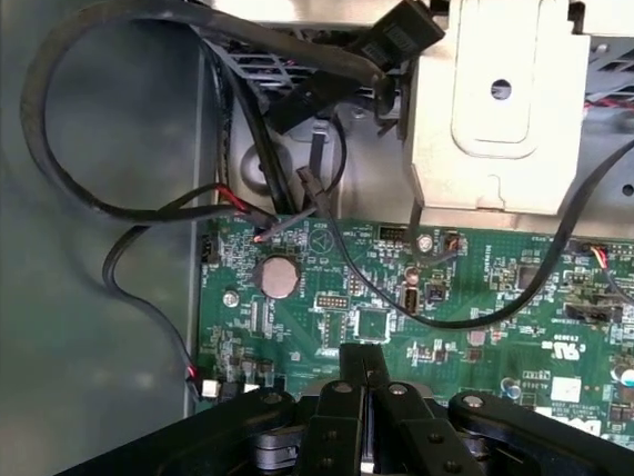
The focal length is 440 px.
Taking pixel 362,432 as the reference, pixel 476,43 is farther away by thirty-seven millimetres.
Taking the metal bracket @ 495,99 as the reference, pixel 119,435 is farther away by thirty-five millimetres.
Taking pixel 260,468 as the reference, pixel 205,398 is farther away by one hundred nineteen millimetres.
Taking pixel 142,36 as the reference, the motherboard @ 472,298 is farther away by fifty-one millimetres.
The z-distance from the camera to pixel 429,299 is two hundred thirteen millimetres.
